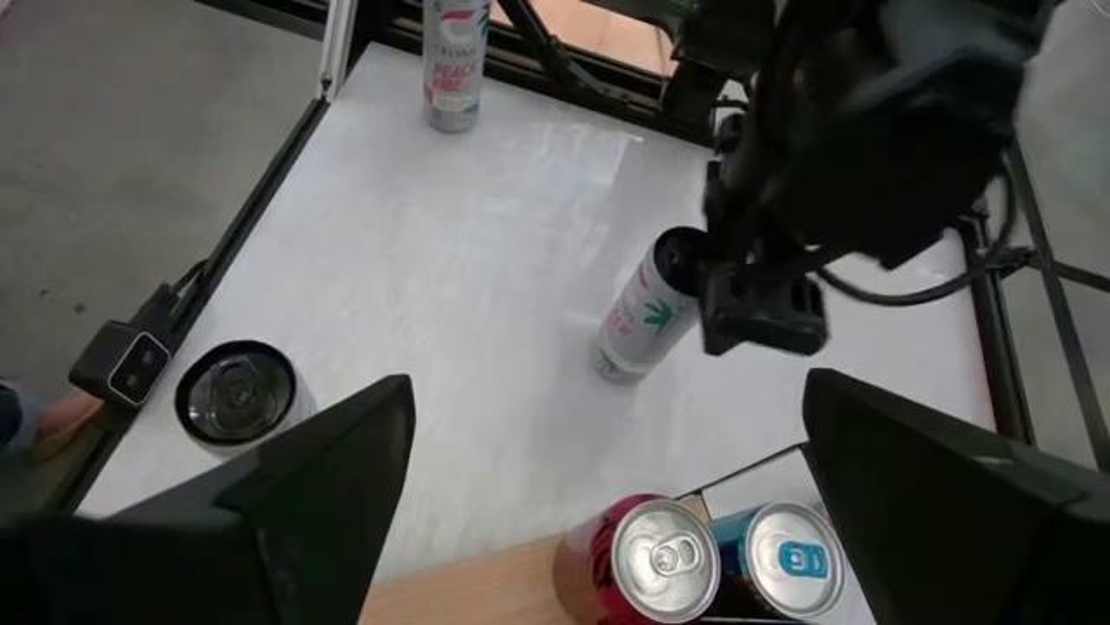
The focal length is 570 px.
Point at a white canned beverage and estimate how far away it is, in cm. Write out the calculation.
Location: (448, 111)
Opposite edges: (424, 65), (483, 65)
Span in pixels = 483 − 424 = 59 px
True span ≈ 5.4 cm
Distance from the camera = focal length × true span ÷ span in pixels = 570 × 5.4 ÷ 59 = 52.2 cm
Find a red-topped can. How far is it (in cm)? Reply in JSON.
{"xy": [637, 558], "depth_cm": 26.5}
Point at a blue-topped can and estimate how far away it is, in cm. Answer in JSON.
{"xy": [776, 539], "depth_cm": 27.2}
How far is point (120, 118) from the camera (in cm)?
147.6
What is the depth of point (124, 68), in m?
1.557
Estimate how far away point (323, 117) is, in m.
0.565
